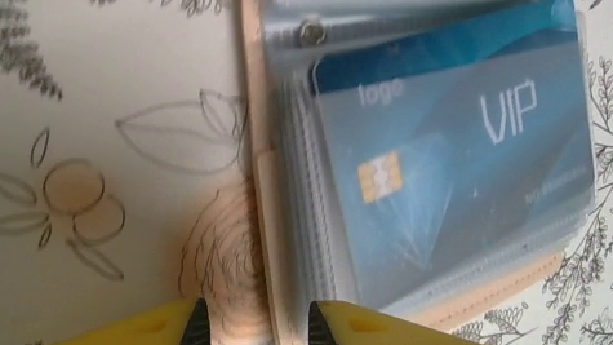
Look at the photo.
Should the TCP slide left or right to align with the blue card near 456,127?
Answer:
right
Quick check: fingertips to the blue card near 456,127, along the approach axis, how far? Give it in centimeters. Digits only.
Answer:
3.4
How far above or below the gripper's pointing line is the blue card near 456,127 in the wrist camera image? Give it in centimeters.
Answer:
up 2.4
